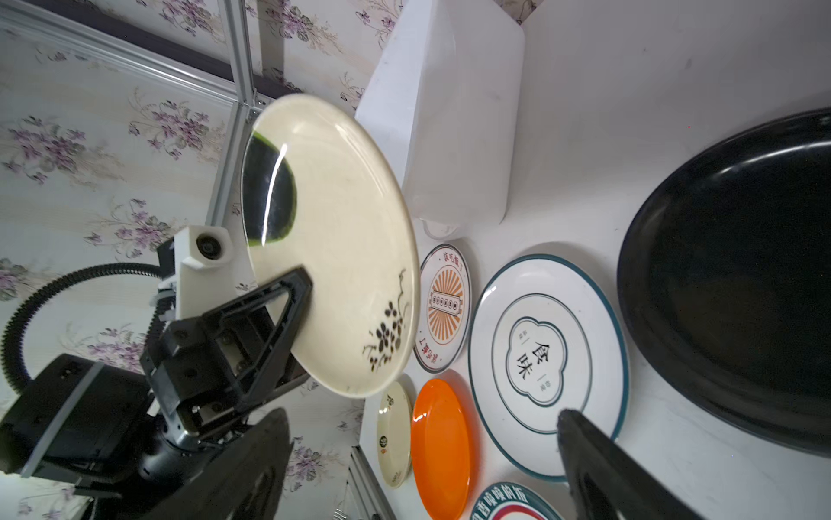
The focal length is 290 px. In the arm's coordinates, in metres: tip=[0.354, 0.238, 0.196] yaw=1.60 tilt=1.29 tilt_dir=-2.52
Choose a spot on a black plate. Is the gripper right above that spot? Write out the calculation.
Black plate: pixel (725, 261)
Where the gripper would land: (697, 415)
Gap right in the picture ≈ 0.042 m
Gap up in the picture ≈ 0.076 m
Picture right, in the arm's axes = (cos(yaw), sin(yaw)) = (cos(1.60), sin(1.60)) = (-0.029, 1.000)
Picture up, in the arm's axes = (-sin(yaw), cos(yaw)) = (-1.000, -0.029)
Move = gap right × picture right + gap up × picture up = 0.042 × (-0.029, 1.000) + 0.076 × (-1.000, -0.029) = (-0.077, 0.040) m
Target = tip + move = (0.354, 0.238) + (-0.077, 0.040) = (0.277, 0.278) m
Distance to move = √((-0.077)² + 0.040²) = 0.087 m
Lined up (within 0.02 m)? 0.087 ≥ 0.02, so no
